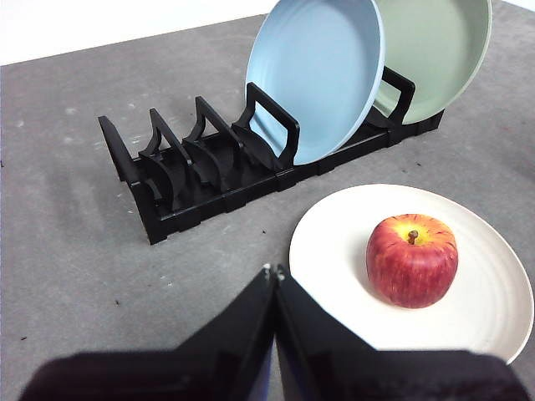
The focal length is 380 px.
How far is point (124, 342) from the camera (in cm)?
30.1
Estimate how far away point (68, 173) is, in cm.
44.1
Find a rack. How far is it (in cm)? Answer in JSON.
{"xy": [212, 187], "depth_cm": 40.5}
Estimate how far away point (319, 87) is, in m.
0.421
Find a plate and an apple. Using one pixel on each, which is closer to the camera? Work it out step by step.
Plate: at (316, 58), depth: about 42.7 cm
Apple: at (411, 251), depth: about 28.3 cm
Depths: 28.3 < 42.7
Closer to the camera: apple
